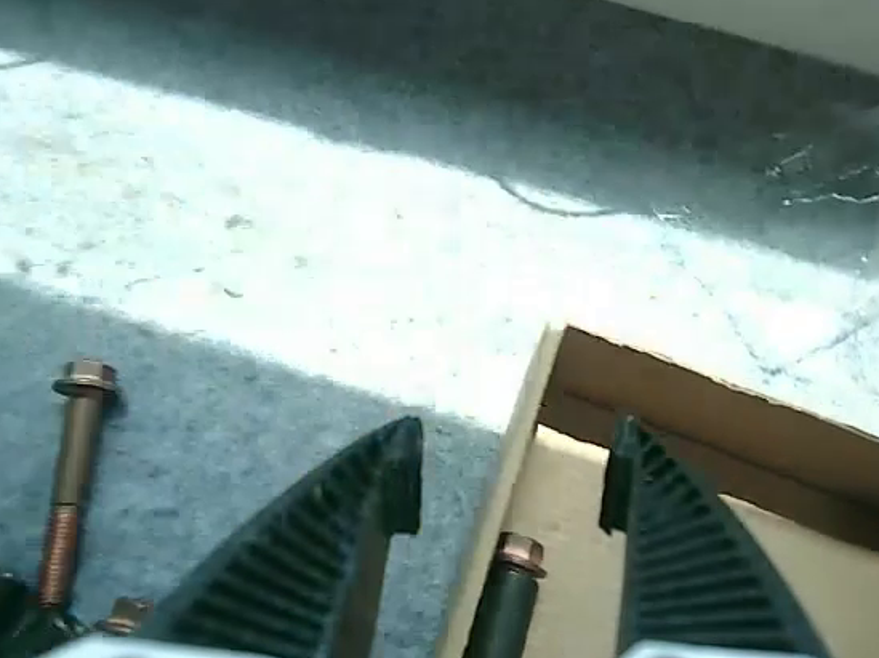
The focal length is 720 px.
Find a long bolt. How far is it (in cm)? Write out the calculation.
Location: (88, 388)
Opposite edges: (70, 598), (88, 358)
Apparent size = sqrt((88 - 70)^2 + (598 - 358)^2) = 241 px
Actual size: about 7.3 cm
Depth = focal length * actual size / apparent size = 720 * 7.3 / 241 = 21.8 cm
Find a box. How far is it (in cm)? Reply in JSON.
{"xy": [862, 519], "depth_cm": 26.5}
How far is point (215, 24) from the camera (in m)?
0.325
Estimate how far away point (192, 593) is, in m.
0.083
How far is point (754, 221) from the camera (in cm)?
31.9
